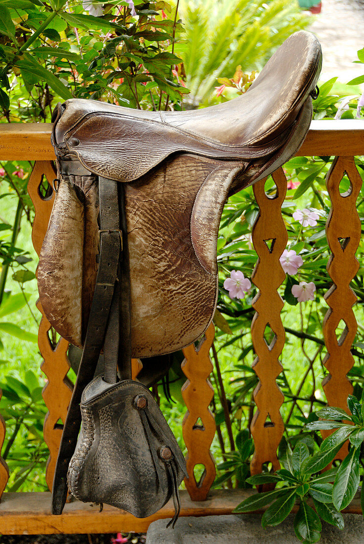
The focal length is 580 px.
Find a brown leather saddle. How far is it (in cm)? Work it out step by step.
Position in the image: (156, 213)
Opposite edges: (54, 511), (302, 31)
Span in the image = √((302 − 54)² + (511 − 31)²) = 540 px
Actual span ≈ 89.2 cm
Distance = focal length × actual span / span in the image = 580 × 89.2 / 540 = 95.8 cm
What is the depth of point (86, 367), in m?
0.968
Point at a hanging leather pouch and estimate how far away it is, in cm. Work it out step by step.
Position in the image: (125, 450)
Opposite edges: (101, 376), (145, 517)
Span in the image = √((145 − 101)² + (517 − 376)²) = 148 px
Actual span ≈ 23.7 cm
Distance = focal length × actual span / span in the image = 580 × 23.7 / 148 = 92.9 cm
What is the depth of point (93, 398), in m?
0.894
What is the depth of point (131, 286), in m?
0.973
